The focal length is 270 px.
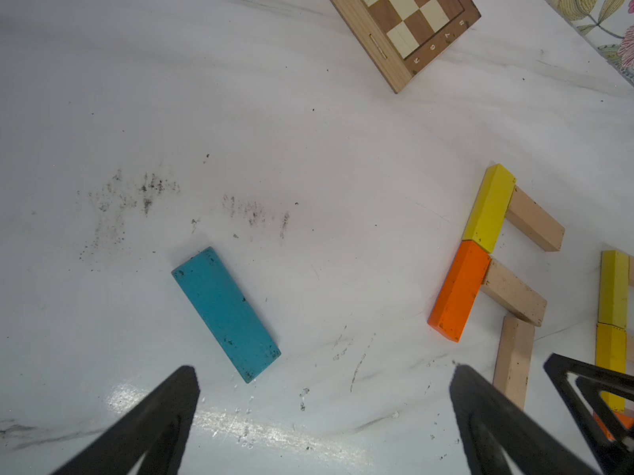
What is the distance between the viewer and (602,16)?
38.2 centimetres

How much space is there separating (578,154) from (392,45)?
1.018ft

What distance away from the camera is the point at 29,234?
172 mm

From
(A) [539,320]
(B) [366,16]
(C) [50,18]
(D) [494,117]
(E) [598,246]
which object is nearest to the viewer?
(C) [50,18]

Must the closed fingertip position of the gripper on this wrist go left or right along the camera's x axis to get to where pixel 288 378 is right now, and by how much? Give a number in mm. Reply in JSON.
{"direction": "left", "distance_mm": 25}

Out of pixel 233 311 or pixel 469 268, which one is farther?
pixel 469 268

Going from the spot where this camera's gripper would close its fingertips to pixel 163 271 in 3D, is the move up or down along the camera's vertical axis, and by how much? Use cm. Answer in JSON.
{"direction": "up", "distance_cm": 2.6}

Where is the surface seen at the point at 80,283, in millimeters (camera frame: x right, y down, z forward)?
(-152, 27, 178)

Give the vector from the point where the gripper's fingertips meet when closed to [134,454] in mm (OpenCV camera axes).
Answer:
(-48, 2, -28)

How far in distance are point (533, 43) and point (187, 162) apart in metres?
0.45

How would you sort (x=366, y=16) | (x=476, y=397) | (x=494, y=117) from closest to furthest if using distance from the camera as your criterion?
(x=476, y=397) < (x=366, y=16) < (x=494, y=117)

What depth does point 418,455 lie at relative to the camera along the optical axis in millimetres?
238

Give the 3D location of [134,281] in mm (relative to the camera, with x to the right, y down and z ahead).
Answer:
(-123, 28, 187)

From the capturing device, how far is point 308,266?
223 mm

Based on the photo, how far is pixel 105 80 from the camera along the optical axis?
0.626ft

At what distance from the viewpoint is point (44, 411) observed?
0.17 metres

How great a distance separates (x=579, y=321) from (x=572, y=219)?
0.388 feet

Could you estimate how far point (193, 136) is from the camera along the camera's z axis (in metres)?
0.20

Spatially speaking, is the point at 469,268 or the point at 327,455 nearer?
the point at 327,455

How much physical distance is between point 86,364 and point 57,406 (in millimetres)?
25

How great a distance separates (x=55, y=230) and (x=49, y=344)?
0.217 ft

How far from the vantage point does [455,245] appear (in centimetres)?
27.0

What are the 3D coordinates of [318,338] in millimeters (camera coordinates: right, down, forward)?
(2, 77, 220)

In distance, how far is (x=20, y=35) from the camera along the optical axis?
17.9 centimetres

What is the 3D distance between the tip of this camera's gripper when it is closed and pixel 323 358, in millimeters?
131

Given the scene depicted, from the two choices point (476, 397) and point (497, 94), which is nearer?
point (476, 397)

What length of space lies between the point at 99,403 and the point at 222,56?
24.7cm
